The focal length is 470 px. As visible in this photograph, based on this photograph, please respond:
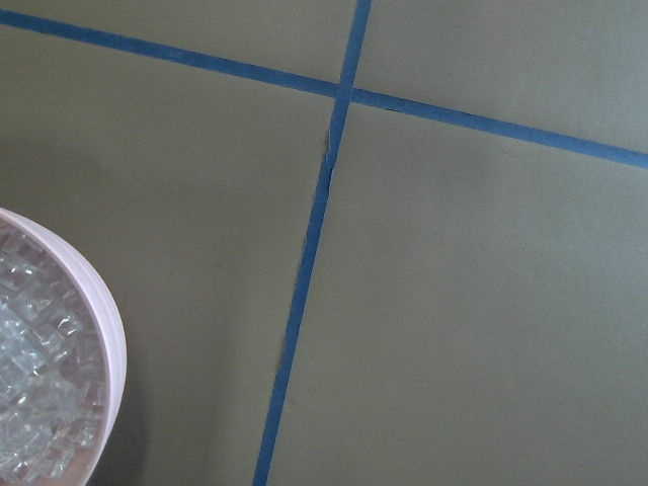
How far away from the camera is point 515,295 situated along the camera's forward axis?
1.129ft

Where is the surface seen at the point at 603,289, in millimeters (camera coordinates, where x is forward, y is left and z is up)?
(346, -206, -35)

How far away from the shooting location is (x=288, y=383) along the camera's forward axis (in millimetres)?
342

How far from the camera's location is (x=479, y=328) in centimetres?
34.4

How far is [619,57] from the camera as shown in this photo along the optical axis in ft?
1.107

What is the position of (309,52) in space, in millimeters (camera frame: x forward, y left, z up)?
(331, 11, 134)

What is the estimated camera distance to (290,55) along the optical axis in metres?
0.331

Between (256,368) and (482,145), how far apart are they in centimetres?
23.0

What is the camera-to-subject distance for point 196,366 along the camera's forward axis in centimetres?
33.9

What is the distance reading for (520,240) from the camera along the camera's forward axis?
1.123 ft

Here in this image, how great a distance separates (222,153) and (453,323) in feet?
0.681

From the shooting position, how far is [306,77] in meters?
0.332

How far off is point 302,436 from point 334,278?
11.9cm

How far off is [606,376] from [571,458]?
67mm

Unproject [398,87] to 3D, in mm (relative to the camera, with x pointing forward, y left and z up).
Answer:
(334, -52, 110)

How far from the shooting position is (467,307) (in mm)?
343

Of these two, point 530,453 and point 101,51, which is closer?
point 101,51

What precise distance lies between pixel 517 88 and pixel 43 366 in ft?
1.189

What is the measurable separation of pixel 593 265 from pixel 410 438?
18.6cm
